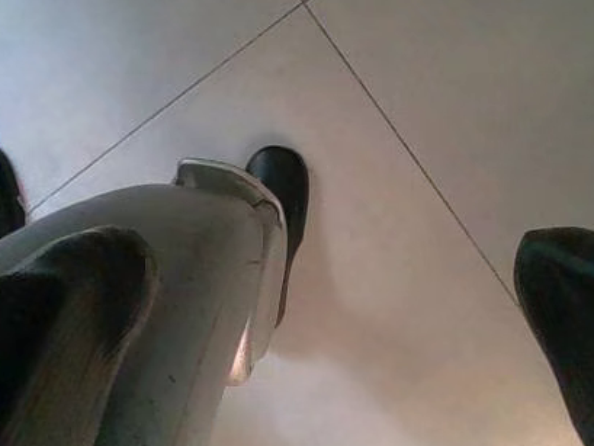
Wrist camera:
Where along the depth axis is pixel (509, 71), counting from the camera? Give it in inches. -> 22.0 inches.
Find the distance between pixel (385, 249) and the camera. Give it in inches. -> 23.6 inches.
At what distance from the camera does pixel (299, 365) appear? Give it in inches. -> 24.7 inches.
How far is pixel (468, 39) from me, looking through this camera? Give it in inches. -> 21.9 inches.
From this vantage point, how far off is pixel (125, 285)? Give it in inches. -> 3.7 inches.
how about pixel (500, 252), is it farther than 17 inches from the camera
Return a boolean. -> True
